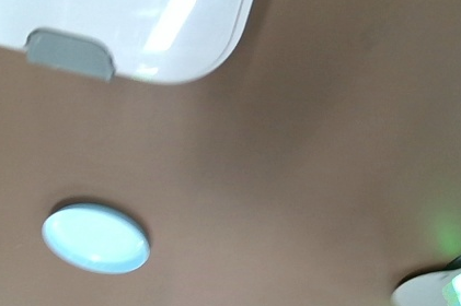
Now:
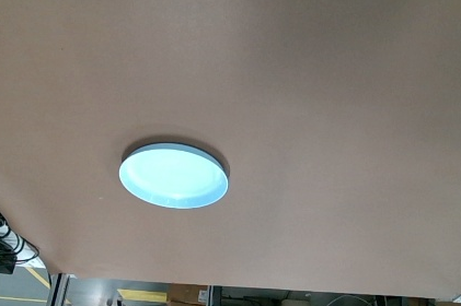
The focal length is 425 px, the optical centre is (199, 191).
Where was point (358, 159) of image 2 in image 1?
[268, 254]
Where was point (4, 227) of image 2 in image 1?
out of view
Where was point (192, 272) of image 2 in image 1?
out of view
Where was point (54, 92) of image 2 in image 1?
[1, 136]
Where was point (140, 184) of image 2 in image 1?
[62, 240]
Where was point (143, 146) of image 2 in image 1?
[75, 204]
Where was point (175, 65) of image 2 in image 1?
[123, 138]
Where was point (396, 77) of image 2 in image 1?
[308, 190]
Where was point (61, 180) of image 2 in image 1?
out of view
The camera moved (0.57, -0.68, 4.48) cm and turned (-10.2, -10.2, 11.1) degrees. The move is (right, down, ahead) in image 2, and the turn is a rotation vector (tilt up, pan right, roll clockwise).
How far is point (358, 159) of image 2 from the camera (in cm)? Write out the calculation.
In image 1: (268, 254)
Lens distortion: small
With the camera's turn undone = (268, 254) rotated by (10.2, 10.2, -11.1) degrees = (352, 157)
Parallax in x = 352 − 358 = -6 px, too small to triangulate
Depth by eye ≈ 64.1 cm
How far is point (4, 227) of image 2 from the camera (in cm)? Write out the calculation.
In image 1: out of view, so can't triangulate
Depth by eye ≈ 101.6 cm
